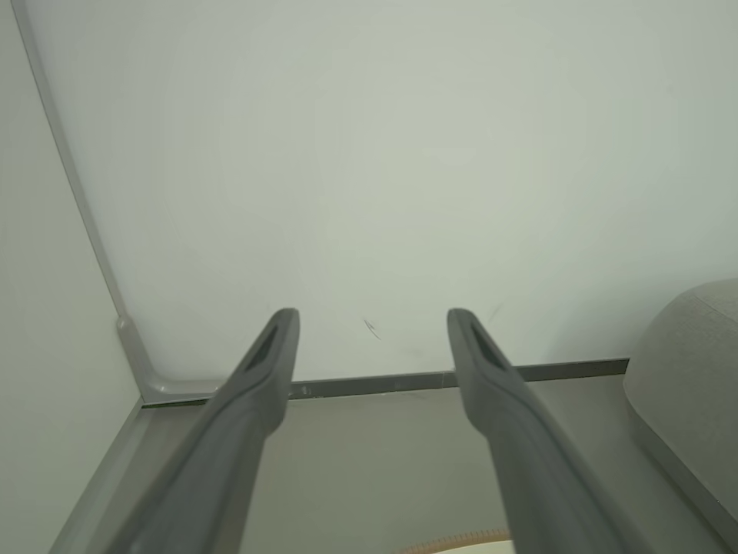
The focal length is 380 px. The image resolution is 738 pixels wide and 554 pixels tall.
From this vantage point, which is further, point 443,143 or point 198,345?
point 198,345

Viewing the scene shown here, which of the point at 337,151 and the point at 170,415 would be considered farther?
the point at 170,415

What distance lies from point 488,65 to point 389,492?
0.76 m

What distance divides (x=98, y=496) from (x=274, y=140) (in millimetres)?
702

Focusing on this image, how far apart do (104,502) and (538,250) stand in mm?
945

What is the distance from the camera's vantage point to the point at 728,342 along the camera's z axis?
484 millimetres

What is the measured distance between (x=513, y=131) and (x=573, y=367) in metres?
0.59

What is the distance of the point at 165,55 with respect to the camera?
61.9cm

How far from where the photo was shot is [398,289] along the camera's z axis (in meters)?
0.79

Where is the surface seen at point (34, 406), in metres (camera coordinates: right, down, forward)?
(-0.485, 0.188, 0.526)

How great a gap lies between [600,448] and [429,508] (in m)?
0.38

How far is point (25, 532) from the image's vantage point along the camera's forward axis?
47.2cm

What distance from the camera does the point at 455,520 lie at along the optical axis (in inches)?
23.47

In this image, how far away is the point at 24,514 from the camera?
476mm

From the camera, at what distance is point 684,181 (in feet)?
2.30

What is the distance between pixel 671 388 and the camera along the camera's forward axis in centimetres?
56.2

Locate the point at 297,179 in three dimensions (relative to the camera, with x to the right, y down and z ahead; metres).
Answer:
(-0.129, -0.177, 0.696)

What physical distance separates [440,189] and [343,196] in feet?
0.60

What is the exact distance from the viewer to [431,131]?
666 mm

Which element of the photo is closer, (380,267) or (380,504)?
(380,504)

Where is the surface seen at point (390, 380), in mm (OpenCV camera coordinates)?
(53, 247, 875)
